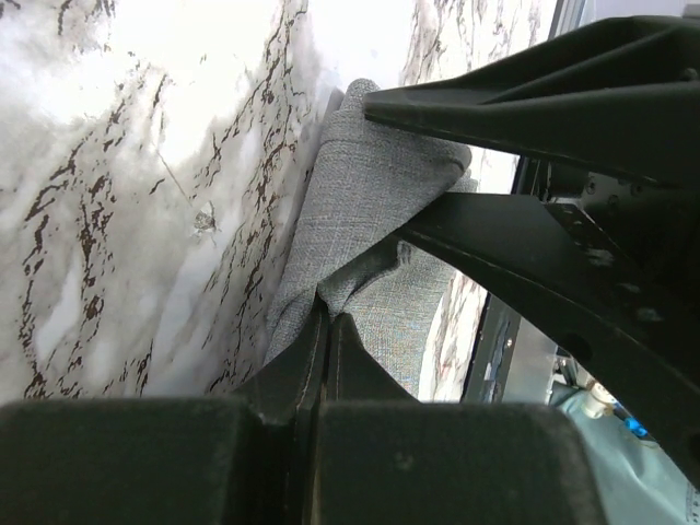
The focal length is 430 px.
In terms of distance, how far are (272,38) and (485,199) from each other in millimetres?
84

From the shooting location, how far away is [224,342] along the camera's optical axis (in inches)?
4.83

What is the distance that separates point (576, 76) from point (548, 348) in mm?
671

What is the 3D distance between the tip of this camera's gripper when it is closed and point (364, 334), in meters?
0.014

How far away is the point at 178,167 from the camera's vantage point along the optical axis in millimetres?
102

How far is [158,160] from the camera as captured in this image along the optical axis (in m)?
0.098

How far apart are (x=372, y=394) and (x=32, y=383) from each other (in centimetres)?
6.6

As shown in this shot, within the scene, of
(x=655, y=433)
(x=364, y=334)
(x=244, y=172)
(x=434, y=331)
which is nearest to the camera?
(x=655, y=433)

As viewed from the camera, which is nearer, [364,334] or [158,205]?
[158,205]

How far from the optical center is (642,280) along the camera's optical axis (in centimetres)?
11.4

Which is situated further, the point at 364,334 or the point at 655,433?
the point at 364,334

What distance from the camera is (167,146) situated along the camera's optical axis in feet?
0.324

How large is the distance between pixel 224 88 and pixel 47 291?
0.063m

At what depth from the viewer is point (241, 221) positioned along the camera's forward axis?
0.397 ft

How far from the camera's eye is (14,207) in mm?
76

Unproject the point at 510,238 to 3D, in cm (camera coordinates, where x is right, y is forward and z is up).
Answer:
(4.6, 12.6, 0.8)

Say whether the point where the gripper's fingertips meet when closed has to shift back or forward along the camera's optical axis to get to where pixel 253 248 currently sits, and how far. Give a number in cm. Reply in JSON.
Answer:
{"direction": "back", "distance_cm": 2.3}

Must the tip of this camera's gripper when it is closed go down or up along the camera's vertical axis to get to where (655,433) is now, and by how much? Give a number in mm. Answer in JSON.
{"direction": "down", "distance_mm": 19}

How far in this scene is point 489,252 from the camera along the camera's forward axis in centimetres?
12.0

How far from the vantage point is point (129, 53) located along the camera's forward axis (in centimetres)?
8.9

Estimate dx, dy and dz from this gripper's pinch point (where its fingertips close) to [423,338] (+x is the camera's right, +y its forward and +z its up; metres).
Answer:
(0.036, 0.028, -0.010)

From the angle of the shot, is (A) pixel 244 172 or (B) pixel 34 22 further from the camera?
(A) pixel 244 172

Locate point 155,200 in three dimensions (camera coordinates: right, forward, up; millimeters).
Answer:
(-46, 99, 16)

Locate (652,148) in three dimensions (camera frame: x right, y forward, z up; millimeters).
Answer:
(57, 81, 23)

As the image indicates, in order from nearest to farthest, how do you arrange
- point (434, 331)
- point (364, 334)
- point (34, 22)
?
point (34, 22)
point (364, 334)
point (434, 331)

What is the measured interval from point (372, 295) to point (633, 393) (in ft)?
0.269
